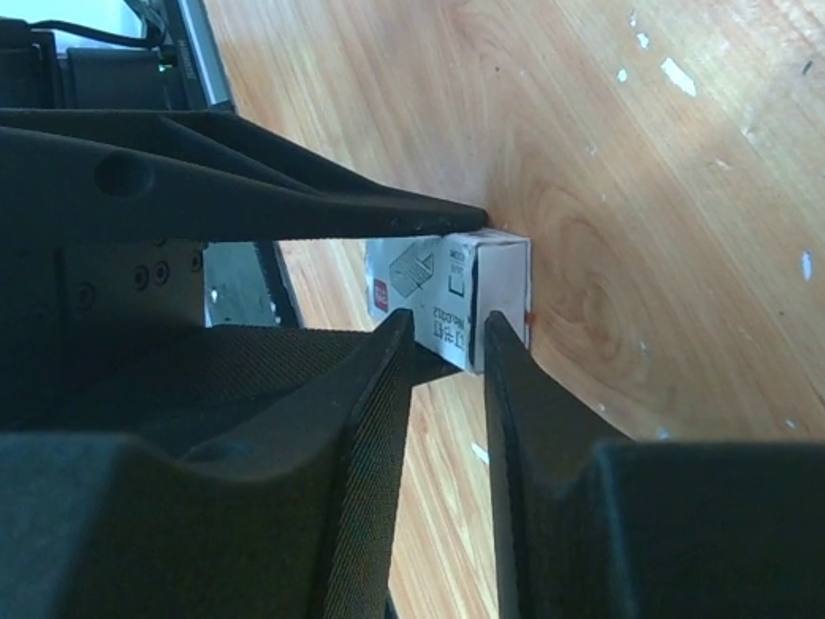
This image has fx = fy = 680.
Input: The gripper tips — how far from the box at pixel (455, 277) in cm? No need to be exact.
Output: ~1 centimeter
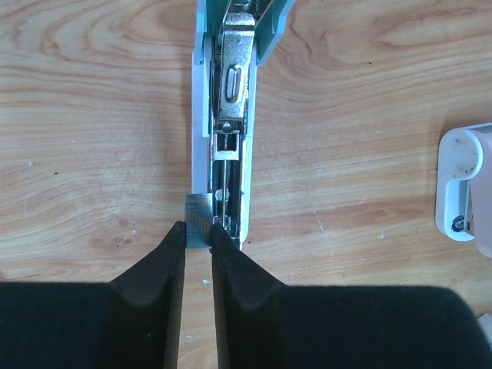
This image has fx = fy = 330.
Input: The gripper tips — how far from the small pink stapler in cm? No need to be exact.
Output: ~13 centimeters
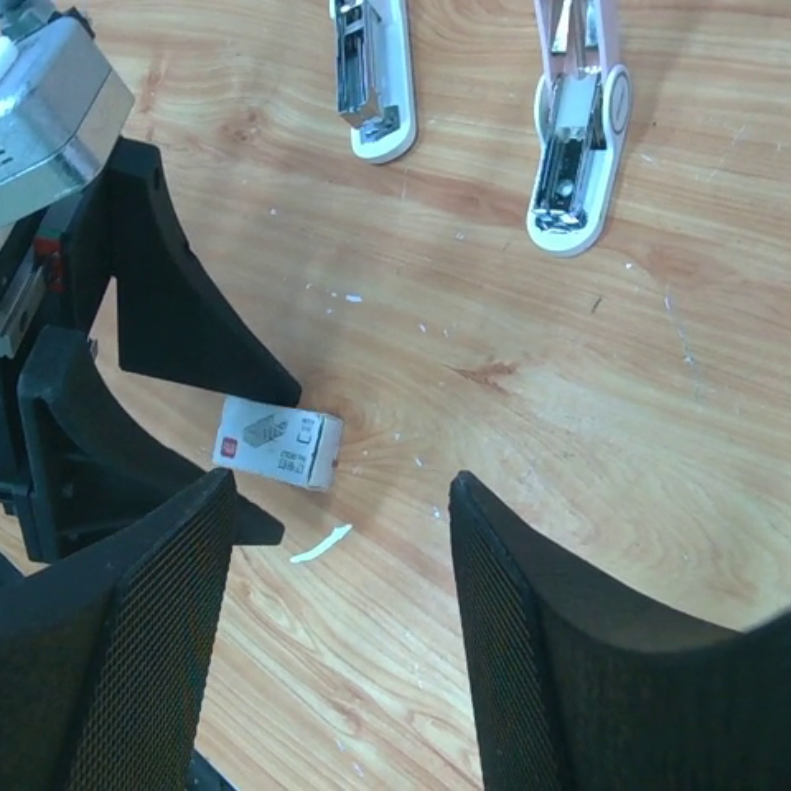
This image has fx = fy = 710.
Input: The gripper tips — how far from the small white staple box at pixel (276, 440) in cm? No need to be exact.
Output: ~15 centimeters
